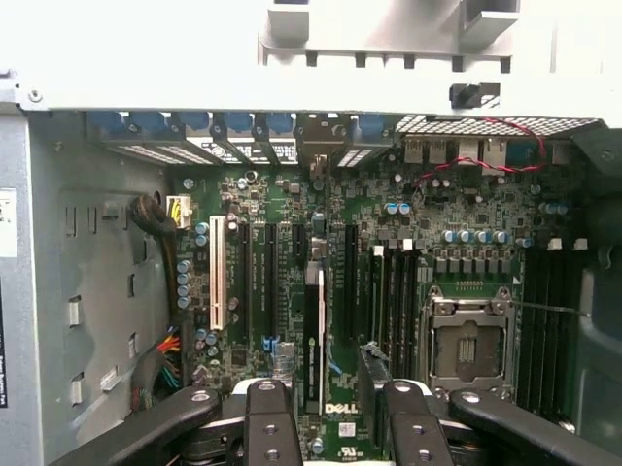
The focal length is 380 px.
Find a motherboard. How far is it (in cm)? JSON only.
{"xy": [318, 259], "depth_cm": 23.7}
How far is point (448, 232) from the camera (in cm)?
29.1
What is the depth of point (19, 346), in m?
0.15
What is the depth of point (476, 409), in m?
0.09
